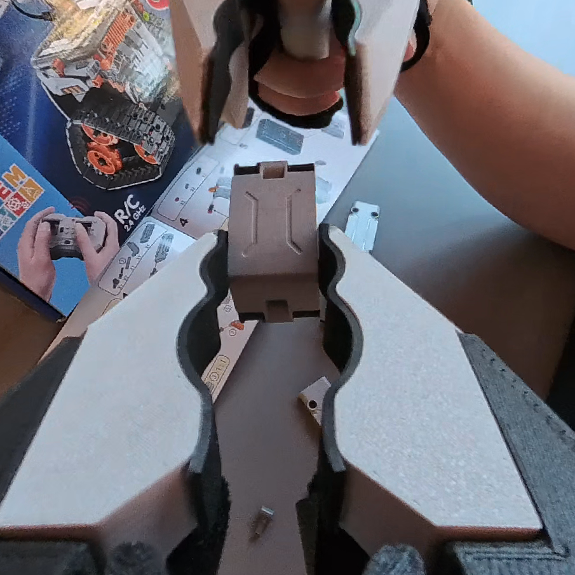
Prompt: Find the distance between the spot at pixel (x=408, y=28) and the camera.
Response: 5.9 inches

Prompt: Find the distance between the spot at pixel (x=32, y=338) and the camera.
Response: 14.4 inches

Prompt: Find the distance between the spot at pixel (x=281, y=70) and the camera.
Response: 9.3 inches

